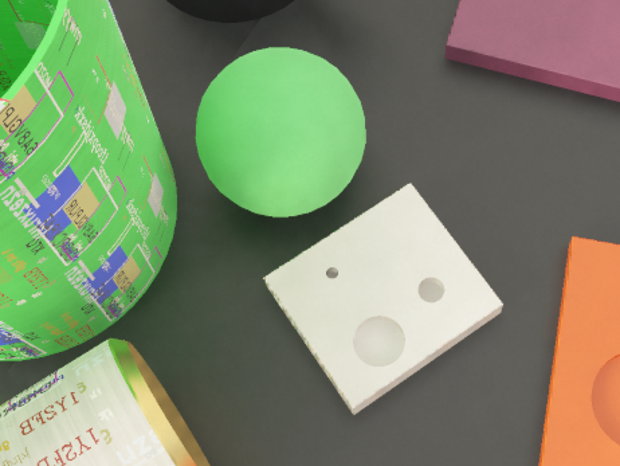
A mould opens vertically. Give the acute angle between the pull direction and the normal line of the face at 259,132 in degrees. around 25°
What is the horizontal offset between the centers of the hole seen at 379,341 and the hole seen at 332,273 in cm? around 3.3 centimeters
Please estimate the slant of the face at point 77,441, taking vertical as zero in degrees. around 86°
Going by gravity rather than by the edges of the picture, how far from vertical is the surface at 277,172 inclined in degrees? around 39°
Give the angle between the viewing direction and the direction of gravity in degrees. around 21°
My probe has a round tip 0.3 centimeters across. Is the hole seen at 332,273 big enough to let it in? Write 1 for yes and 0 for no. 1
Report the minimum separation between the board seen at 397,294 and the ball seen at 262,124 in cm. around 1.2 centimeters
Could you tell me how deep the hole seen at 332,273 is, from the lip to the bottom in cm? around 0.6 centimeters
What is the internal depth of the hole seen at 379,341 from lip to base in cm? around 0.5 centimeters
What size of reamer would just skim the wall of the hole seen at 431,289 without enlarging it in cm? around 1.0 centimeters
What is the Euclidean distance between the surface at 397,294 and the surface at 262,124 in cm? around 8.7 centimeters
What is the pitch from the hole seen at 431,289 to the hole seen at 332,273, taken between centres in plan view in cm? around 4.0 centimeters
